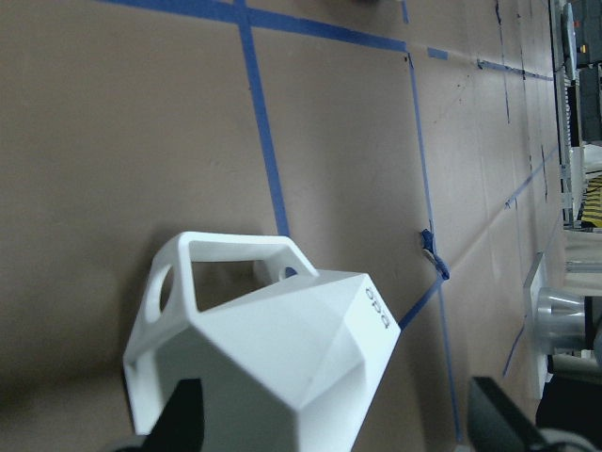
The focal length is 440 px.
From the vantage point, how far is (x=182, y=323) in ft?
0.453

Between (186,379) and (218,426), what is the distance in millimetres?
18

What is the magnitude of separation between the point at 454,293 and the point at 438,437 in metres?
0.155

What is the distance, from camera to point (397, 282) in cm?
37.3

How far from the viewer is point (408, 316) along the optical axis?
1.279 ft

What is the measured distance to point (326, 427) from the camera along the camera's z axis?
13.7 centimetres

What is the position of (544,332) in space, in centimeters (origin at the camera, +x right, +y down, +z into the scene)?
(51.5, 23.2, 93.5)

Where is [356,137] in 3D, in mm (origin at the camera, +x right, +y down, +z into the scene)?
(39, -66, 324)

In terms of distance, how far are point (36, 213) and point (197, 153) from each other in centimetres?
7.4

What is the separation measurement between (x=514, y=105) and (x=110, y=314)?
3.032ft

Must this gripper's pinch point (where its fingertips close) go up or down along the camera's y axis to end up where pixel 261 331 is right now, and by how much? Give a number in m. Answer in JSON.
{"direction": "up", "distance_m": 0.023}

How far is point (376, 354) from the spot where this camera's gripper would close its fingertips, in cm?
3.1

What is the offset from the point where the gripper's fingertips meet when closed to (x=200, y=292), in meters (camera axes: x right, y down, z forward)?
(-0.058, -0.029, 0.034)

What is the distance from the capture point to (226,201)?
0.691 feet

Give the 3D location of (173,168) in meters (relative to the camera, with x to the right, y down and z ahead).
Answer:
(-0.056, -0.024, 0.186)

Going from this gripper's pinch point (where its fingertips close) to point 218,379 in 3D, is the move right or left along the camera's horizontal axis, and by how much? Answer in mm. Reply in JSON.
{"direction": "left", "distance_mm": 38}

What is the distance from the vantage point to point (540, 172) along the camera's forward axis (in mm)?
1185

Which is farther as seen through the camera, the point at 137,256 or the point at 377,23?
the point at 377,23

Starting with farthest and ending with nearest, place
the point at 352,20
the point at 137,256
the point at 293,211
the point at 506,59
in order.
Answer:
the point at 506,59
the point at 352,20
the point at 293,211
the point at 137,256

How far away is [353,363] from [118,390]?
88 millimetres

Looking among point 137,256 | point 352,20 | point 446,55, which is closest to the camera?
point 137,256

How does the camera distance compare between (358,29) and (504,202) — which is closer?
(358,29)

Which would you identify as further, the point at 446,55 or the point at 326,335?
the point at 446,55

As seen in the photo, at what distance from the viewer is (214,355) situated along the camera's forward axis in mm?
133

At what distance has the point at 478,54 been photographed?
64.9cm

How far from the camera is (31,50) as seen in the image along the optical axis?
14.2 centimetres

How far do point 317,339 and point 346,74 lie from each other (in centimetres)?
22.0
